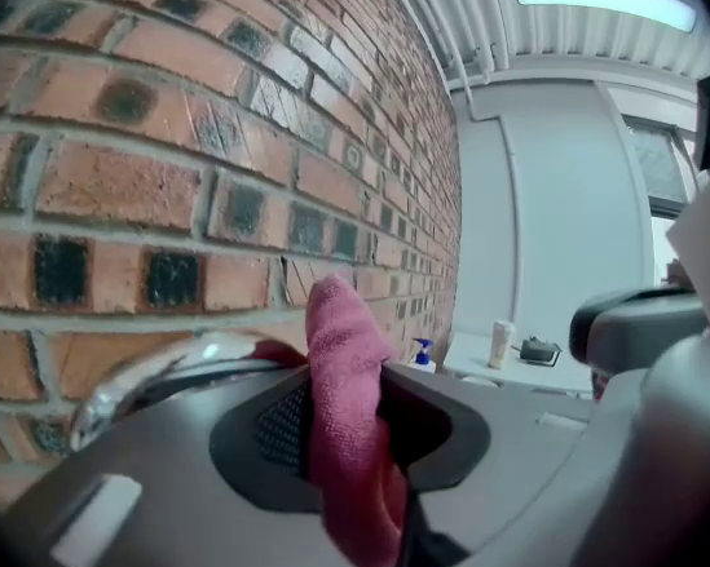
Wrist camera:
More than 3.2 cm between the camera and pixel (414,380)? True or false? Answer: True.
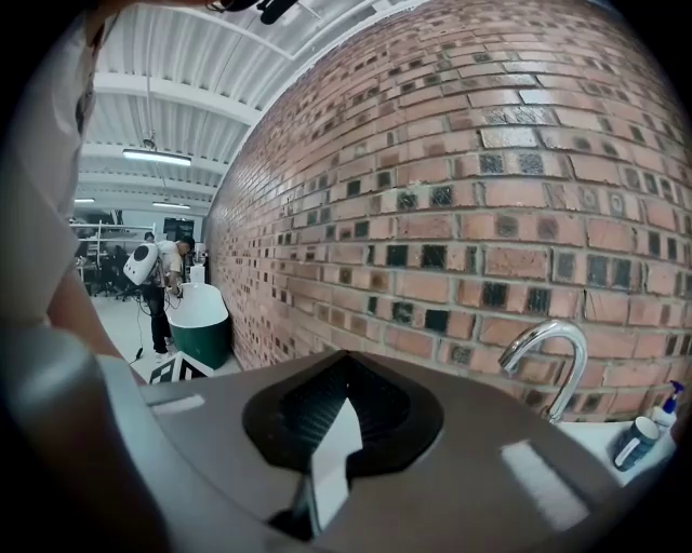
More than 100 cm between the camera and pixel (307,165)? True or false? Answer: False.
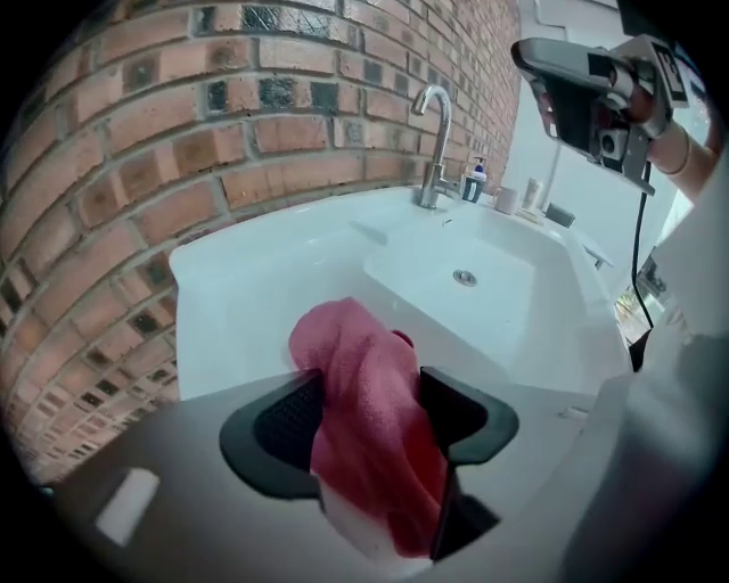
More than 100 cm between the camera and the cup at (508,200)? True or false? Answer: False.
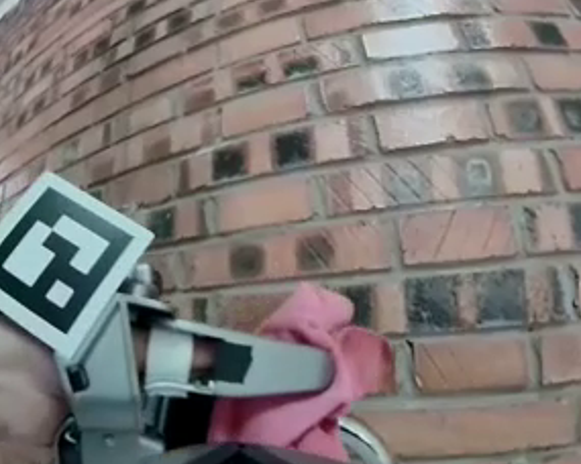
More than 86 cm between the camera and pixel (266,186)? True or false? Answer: False.
